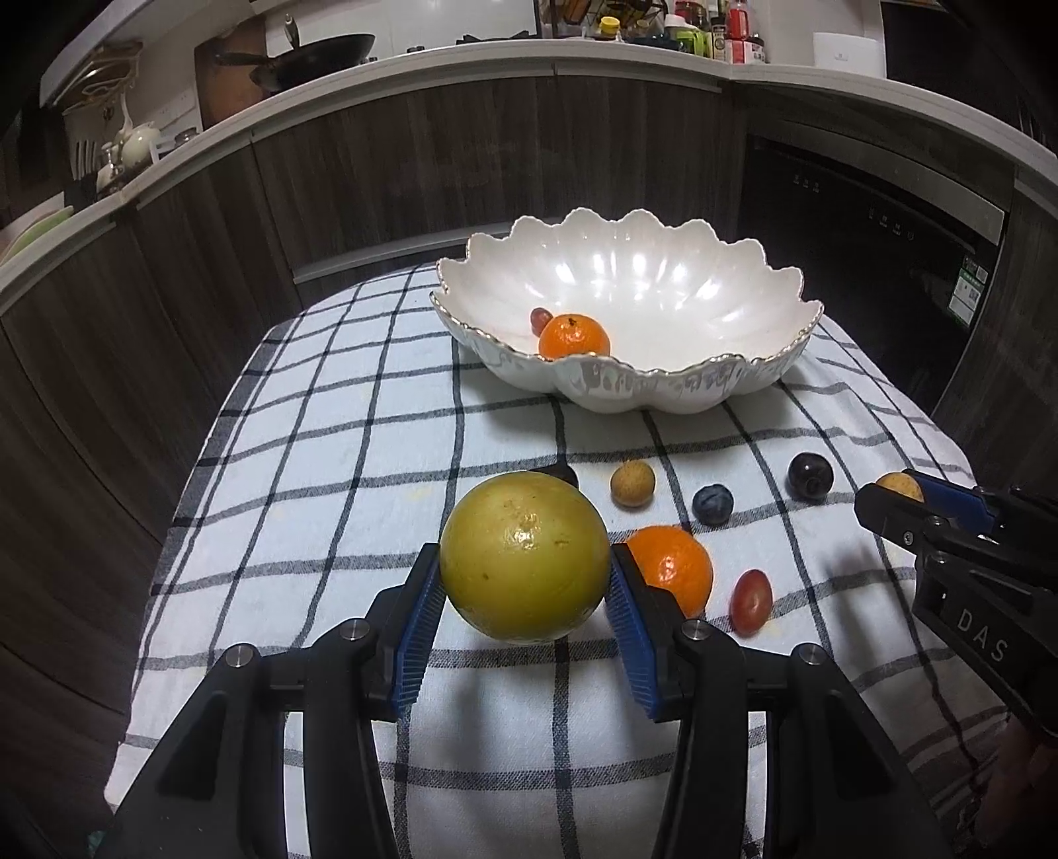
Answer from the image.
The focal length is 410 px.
Is this statement false or true: the blueberry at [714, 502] is smaller than the yellow-green round fruit at [523, 544] in real life?
true
If claim one is that the yellow-green round fruit at [523, 544] is narrower than the blueberry and claim two is that the yellow-green round fruit at [523, 544] is wider than the blueberry, which is accurate, claim two or claim one?
claim two
Which statement about distance from the camera is true: the yellow-green round fruit at [523, 544] is nearer or the blueberry is nearer?
the yellow-green round fruit is nearer
For a time-of-flight sensor at the lens, would the yellow-green round fruit at [523, 544] or the blueberry return its echo later? Answer the blueberry or the yellow-green round fruit at [523, 544].
the blueberry
Would the blueberry be on the right or left hand side of a person facing the camera head-on?
left
